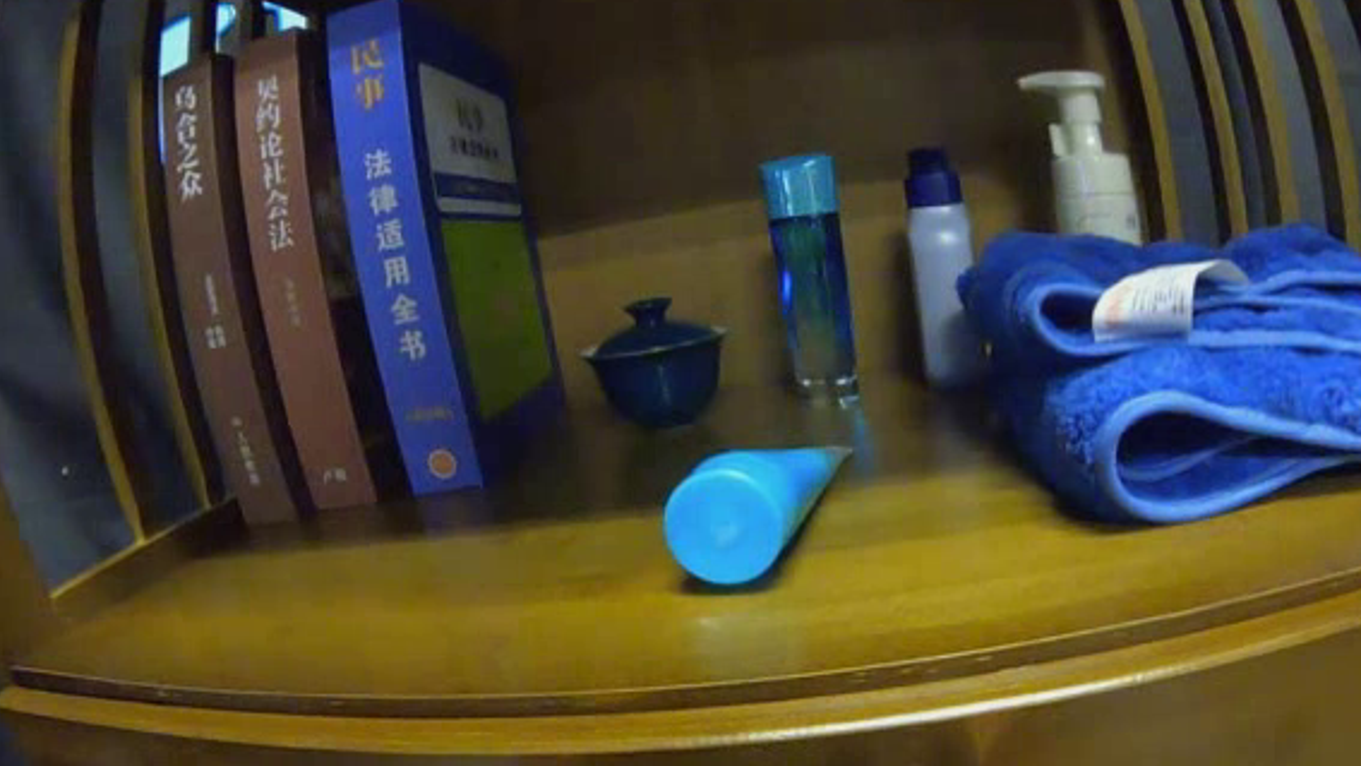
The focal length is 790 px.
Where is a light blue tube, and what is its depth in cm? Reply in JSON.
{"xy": [742, 500], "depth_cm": 19.0}
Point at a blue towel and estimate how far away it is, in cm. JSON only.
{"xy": [1318, 296], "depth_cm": 19.9}
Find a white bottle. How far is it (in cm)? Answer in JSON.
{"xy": [1086, 171], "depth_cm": 35.8}
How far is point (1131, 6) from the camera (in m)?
0.383
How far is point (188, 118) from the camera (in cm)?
25.7
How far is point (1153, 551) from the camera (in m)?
0.175
